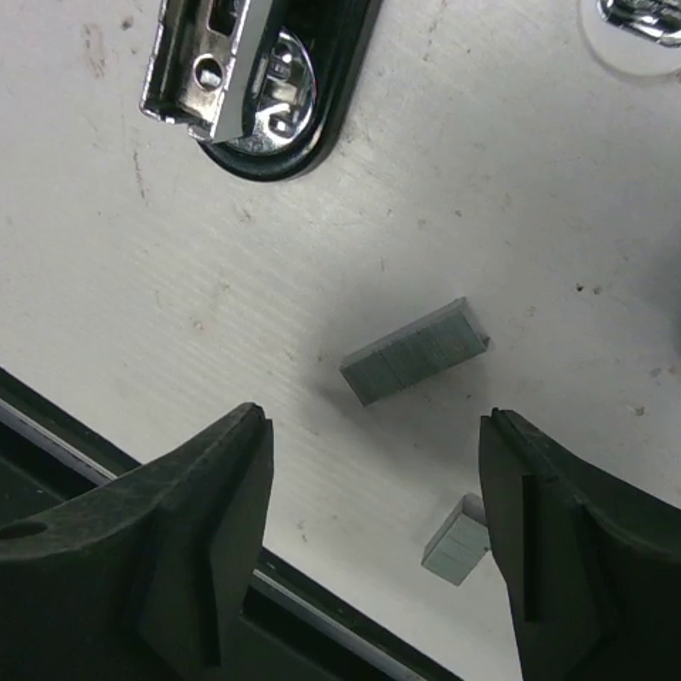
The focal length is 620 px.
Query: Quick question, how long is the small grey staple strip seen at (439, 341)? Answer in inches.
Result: 1.4 in.
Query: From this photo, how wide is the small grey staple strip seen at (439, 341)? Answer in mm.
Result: 13 mm.
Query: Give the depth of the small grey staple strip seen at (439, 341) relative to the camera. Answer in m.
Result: 0.148 m.
